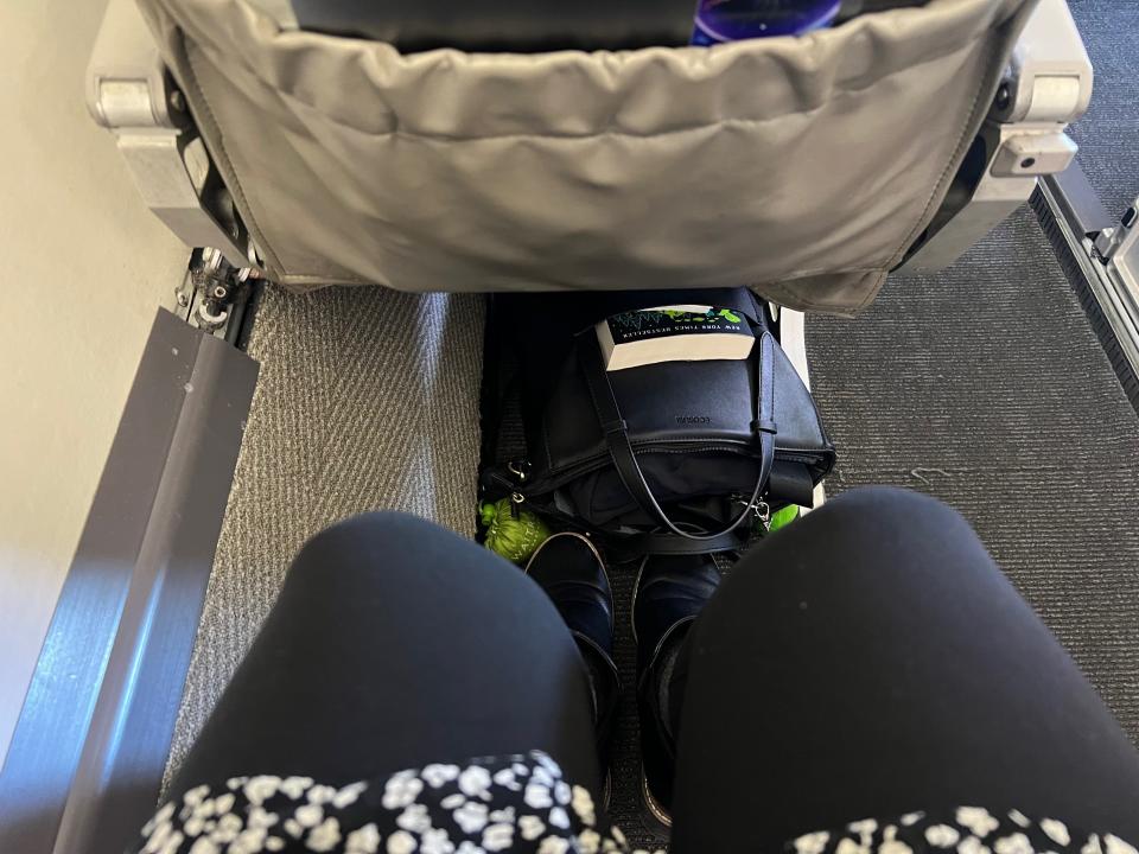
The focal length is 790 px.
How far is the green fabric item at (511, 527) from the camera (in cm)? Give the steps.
Opposite edges: (480, 507), (539, 547)
True size ≈ 9.1 cm
Size in pixels = √((539 − 480)² + (547 − 507)²) = 71 px
Distance from the camera = focal length × true size / size in pixels = 790 × 9.1 / 71 = 101.3 cm
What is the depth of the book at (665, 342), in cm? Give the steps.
Opposite edges: (598, 342), (751, 328)
True size ≈ 17.2 cm
Size in pixels = √((751 − 598)² + (342 − 328)²) = 154 px
Distance from the camera = focal length × true size / size in pixels = 790 × 17.2 / 154 = 88.2 cm
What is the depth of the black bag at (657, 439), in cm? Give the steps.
Opposite edges: (481, 450), (835, 450)
True size ≈ 39.9 cm
Size in pixels = 835 − 481 = 354 px
Distance from the camera = focal length × true size / size in pixels = 790 × 39.9 / 354 = 89.0 cm
